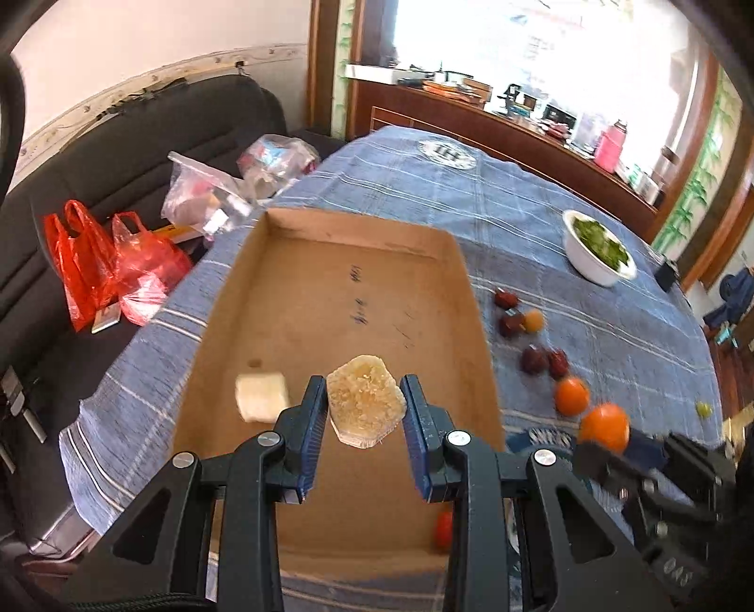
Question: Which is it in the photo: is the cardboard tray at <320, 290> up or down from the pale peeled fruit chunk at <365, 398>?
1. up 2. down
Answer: 1

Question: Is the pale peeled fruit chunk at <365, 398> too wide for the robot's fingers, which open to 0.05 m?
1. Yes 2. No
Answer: 2

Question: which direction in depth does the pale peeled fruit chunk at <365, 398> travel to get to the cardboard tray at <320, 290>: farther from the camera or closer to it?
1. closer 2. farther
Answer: 2

